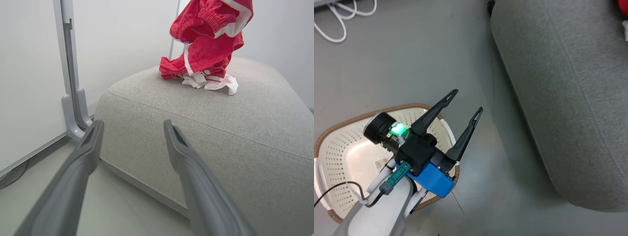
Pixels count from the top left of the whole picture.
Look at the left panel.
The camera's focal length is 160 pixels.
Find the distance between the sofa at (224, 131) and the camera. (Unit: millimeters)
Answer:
312 millimeters.
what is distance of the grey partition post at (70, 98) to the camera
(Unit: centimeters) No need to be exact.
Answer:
60 centimeters.
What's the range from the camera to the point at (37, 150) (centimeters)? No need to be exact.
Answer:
53 centimeters.
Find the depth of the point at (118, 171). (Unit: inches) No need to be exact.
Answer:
19 inches.
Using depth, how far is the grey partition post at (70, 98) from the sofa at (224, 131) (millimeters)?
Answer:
555 millimeters.
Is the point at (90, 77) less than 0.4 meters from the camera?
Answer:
No.
